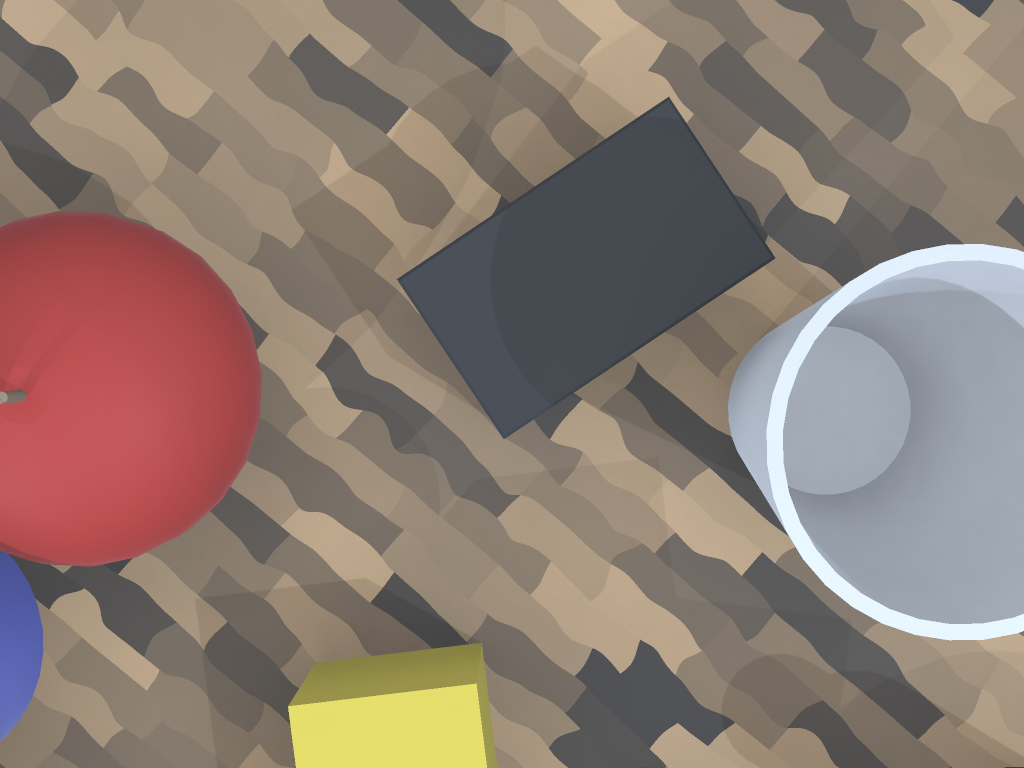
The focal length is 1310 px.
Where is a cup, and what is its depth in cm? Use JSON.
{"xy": [901, 439], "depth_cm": 34.7}
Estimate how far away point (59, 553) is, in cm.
29.4
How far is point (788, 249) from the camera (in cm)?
35.0
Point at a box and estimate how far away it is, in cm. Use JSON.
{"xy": [586, 268], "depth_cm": 30.7}
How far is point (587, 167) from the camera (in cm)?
30.6
